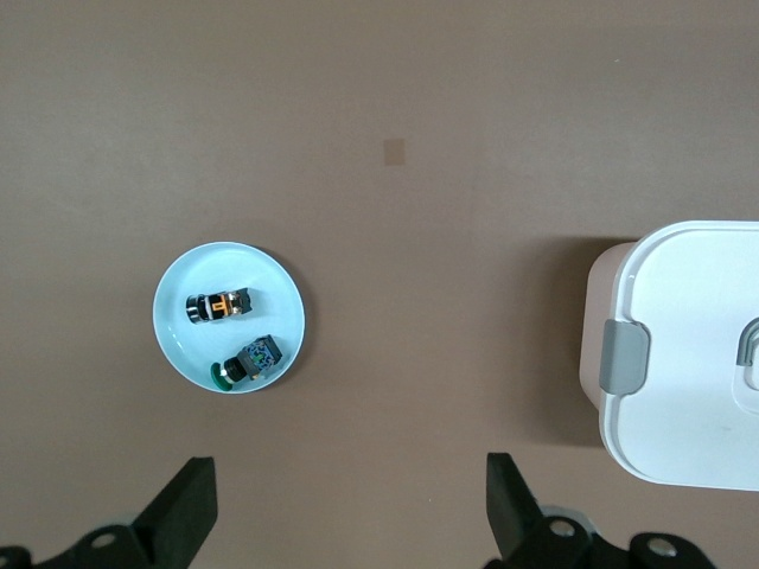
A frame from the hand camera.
The forward offset of the switch at (247,360) from the gripper's fingertips along the tool axis is 37 cm.
To reach the switch at (247,360), the hand has to go left.
